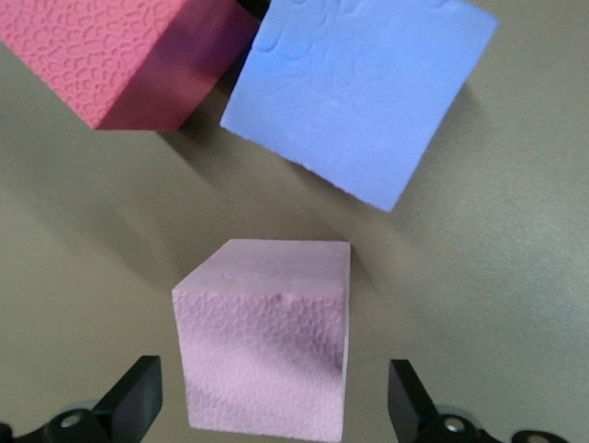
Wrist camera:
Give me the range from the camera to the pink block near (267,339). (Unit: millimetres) about 133 millimeters
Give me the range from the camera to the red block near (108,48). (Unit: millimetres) about 120 millimeters
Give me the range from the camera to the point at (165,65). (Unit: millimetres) about 131 millimeters
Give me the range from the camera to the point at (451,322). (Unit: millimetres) about 186 millimeters
